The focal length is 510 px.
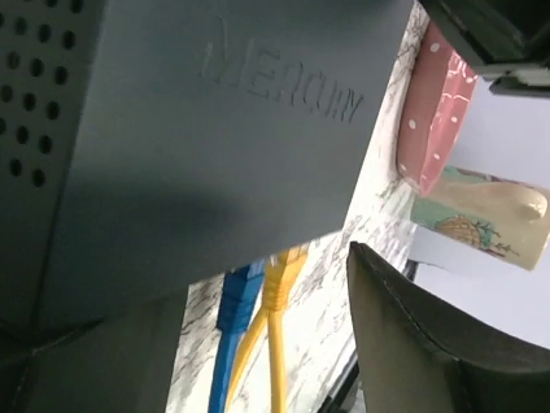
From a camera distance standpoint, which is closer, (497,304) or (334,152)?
(334,152)

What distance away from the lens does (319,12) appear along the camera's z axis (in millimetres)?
124

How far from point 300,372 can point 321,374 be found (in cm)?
7.8

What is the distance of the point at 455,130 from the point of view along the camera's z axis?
50.1cm

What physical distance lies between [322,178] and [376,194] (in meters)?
0.222

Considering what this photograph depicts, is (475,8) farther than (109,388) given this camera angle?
Yes

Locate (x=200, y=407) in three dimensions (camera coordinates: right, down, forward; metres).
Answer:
(-0.031, 0.083, 0.213)

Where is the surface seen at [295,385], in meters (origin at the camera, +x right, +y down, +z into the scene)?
(0.014, 0.122, 0.353)

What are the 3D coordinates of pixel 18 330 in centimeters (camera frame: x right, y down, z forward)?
(-3.7, 1.8, 7.5)

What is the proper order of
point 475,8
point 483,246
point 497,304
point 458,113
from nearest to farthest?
point 475,8 < point 458,113 < point 483,246 < point 497,304

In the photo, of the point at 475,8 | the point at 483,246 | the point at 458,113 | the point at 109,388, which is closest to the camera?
the point at 109,388

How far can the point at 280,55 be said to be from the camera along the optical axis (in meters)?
0.113

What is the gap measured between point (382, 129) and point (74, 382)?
0.915 feet

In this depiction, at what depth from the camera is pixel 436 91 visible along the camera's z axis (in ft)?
1.120

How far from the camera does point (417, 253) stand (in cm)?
72.3

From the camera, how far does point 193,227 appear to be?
10.4 cm

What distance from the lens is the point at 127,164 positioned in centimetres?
8.1

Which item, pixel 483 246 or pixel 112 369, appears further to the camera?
pixel 483 246

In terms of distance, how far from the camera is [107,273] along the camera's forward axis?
8.4cm

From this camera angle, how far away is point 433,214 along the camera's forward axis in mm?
558

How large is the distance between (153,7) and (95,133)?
0.021 meters

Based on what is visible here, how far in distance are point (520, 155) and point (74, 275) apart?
2.043ft

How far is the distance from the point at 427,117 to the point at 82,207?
313 millimetres
